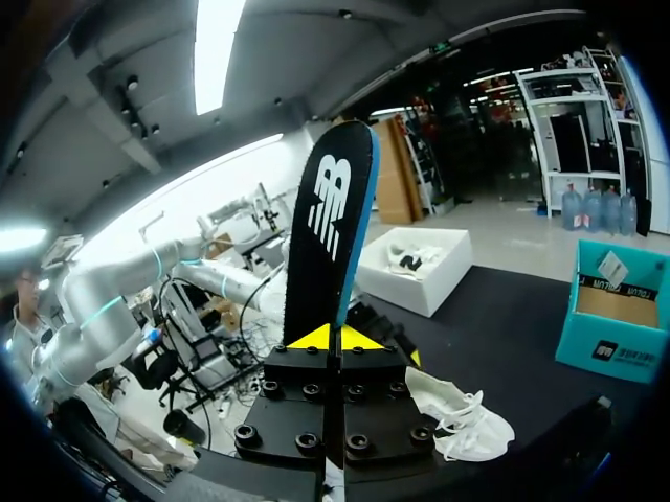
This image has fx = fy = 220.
**i need the depth for the point at <442, 321>
(Unit: feet)**
1.8 feet

**How far does the point at <440, 232> lie from the point of view of this shot? (Unit: feet)**
2.5 feet

**Determine the distance from the point at <387, 180> to the point at <440, 232>. (Unit: feet)**
9.9 feet

**What is the true 3D distance from the point at <453, 158> to the point at <505, 350>? (Unit: feet)**
14.1 feet

**what depth is the point at <505, 350> at
(Unit: feet)**
1.2 feet

**What is the depth separation between the point at <204, 344> and the point at <453, 158>, the farther of the two? (Unit: feet)**
7.0 feet

**From this vantage point, how far off is the point at <387, 180>? (Unit: feet)**
11.6 feet

